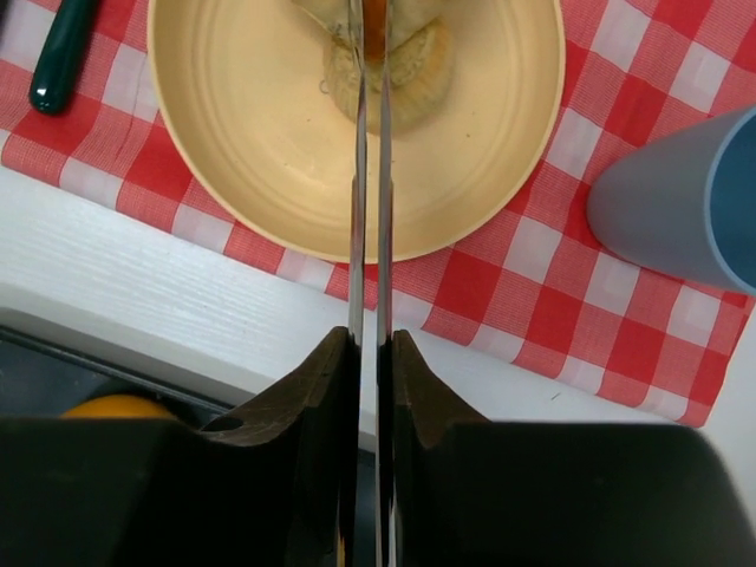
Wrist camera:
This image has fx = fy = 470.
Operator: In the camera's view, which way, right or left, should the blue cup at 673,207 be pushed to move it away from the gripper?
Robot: Right
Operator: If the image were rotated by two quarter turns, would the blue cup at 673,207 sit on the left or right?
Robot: Left
